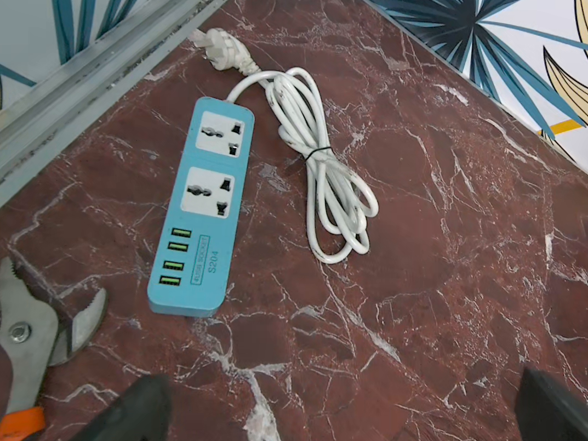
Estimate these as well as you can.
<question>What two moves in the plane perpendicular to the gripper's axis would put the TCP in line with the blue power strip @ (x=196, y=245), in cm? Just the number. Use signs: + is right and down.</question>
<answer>-10.4, 6.8</answer>
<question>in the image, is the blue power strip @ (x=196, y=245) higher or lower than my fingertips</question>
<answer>higher</answer>
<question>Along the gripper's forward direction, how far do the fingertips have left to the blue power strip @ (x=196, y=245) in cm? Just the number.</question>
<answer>14.9</answer>
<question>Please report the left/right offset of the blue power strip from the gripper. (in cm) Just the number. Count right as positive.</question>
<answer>-10.4</answer>
